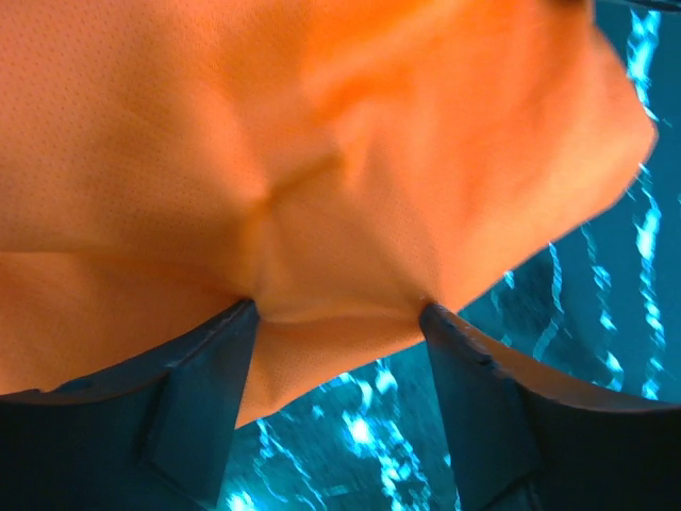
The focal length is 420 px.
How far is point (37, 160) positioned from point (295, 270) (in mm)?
75

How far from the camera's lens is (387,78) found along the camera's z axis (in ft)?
0.43

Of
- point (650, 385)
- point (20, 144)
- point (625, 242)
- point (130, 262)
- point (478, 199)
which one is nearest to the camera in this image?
point (20, 144)

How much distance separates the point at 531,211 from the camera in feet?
0.52

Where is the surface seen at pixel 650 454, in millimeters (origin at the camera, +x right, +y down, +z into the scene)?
(35, 22, 46)

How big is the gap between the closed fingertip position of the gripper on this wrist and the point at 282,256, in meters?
0.03

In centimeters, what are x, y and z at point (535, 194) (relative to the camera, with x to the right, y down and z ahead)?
(7.2, -2.4, 15.4)

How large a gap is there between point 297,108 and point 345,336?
0.08 metres

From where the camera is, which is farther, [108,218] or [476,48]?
[476,48]

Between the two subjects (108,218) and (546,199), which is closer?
(108,218)

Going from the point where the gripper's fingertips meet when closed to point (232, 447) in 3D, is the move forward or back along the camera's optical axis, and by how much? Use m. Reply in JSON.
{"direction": "forward", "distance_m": 0.024}

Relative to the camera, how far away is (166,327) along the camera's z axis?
0.435ft

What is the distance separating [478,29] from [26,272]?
6.28 inches

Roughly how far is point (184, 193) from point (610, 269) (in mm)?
227

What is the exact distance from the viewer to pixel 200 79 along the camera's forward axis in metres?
0.11

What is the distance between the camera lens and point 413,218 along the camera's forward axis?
14.1 cm

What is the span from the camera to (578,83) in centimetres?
14.9

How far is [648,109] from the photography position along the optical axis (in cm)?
20.7

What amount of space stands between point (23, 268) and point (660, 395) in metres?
0.37

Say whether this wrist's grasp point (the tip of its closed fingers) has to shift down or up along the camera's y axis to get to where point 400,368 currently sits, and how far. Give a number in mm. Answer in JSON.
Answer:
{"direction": "down", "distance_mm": 32}

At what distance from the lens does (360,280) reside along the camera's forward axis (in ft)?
0.47

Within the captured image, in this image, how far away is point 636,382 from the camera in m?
0.27

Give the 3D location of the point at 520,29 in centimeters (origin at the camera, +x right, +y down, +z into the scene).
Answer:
(6.2, -7.9, 14.2)

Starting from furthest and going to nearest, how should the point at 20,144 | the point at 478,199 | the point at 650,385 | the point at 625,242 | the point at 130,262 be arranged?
the point at 650,385, the point at 625,242, the point at 478,199, the point at 130,262, the point at 20,144

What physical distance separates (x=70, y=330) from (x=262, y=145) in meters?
0.08

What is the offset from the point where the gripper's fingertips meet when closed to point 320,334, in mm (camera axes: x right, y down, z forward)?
(-6, 8, 3)
